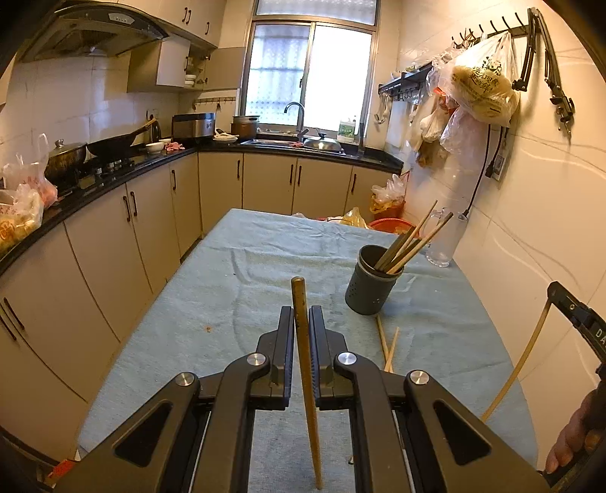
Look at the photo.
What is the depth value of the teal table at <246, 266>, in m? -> roughly 0.464 meters
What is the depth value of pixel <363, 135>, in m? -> roughly 1.715 meters
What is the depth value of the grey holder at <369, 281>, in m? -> roughly 0.356 meters
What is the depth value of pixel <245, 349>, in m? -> roughly 0.303 meters
